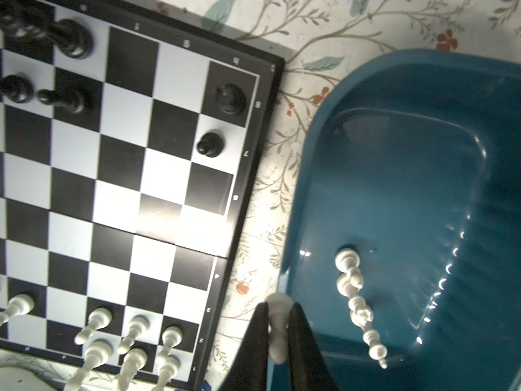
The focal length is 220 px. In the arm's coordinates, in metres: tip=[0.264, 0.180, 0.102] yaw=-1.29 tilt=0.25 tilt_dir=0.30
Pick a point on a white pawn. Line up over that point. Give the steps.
White pawn: pixel (99, 319)
Going straight down, the gripper lands at: (277, 315)
Offset right in the image ≈ -0.145 m
Offset up in the image ≈ -0.065 m
Image right, in the arm's axes = (cos(yaw), sin(yaw)) = (cos(-1.29), sin(-1.29)) = (0.277, -0.961)
Image up, in the arm's axes = (-sin(yaw), cos(yaw)) = (0.961, 0.277)
Move = offset right * image right + offset up * image up = -0.145 * (0.277, -0.961) + (-0.065) * (0.961, 0.277) = (-0.103, 0.121) m
Goal = tip + move = (0.264, 0.180) + (-0.103, 0.121) = (0.161, 0.301) m
Length of the move = sqrt((-0.103)^2 + 0.121^2) = 0.159 m
Lined up before the move (within 0.02 m)? 0.159 >= 0.02, so no
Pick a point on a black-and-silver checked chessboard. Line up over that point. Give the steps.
Black-and-silver checked chessboard: pixel (112, 213)
Going straight down, the gripper lands at: (277, 315)
Offset right in the image ≈ -0.124 m
Offset up in the image ≈ 0.018 m
Image right, in the arm's axes = (cos(yaw), sin(yaw)) = (cos(-1.29), sin(-1.29)) = (0.277, -0.961)
Image up, in the arm's axes = (-sin(yaw), cos(yaw)) = (0.961, 0.277)
Move = offset right * image right + offset up * image up = -0.124 * (0.277, -0.961) + 0.018 * (0.961, 0.277) = (-0.017, 0.124) m
Goal = tip + move = (0.264, 0.180) + (-0.017, 0.124) = (0.247, 0.304) m
Length of the move = sqrt((-0.017)^2 + 0.124^2) = 0.125 m
Lined up before the move (within 0.02 m)? 0.125 >= 0.02, so no
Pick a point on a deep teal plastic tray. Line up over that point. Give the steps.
Deep teal plastic tray: pixel (452, 168)
Going straight down, the gripper lands at: (277, 315)
Offset right in the image ≈ 0.135 m
Offset up in the image ≈ 0.047 m
Image right, in the arm's axes = (cos(yaw), sin(yaw)) = (cos(-1.29), sin(-1.29)) = (0.277, -0.961)
Image up, in the arm's axes = (-sin(yaw), cos(yaw)) = (0.961, 0.277)
Move = offset right * image right + offset up * image up = 0.135 * (0.277, -0.961) + 0.047 * (0.961, 0.277) = (0.083, -0.117) m
Goal = tip + move = (0.264, 0.180) + (0.083, -0.117) = (0.347, 0.063) m
Length of the move = sqrt(0.083^2 + (-0.117)^2) = 0.143 m
Lined up before the move (within 0.02 m)? 0.143 >= 0.02, so no
